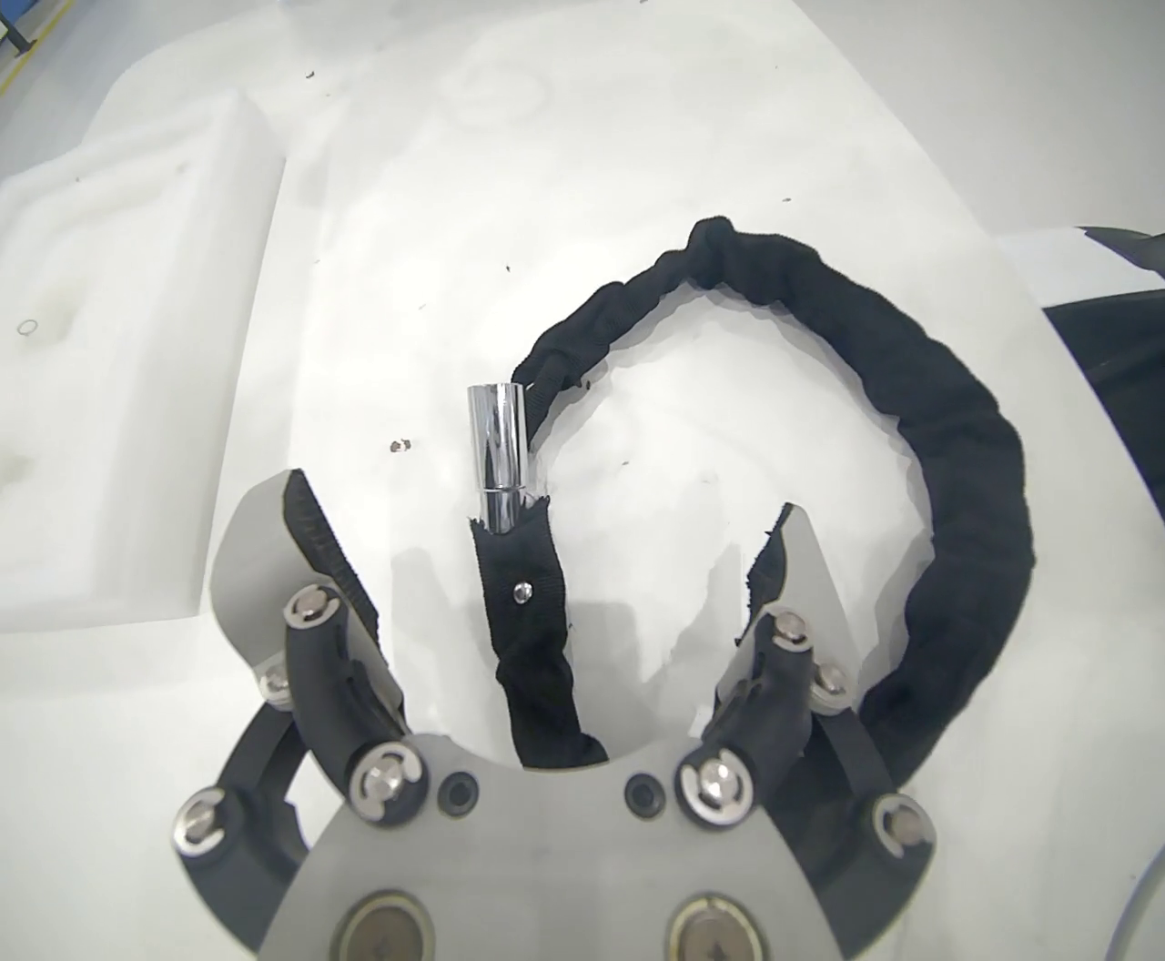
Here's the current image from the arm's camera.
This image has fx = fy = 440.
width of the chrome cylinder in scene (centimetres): 1.8
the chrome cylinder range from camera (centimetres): 14.3
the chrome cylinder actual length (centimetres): 4.9
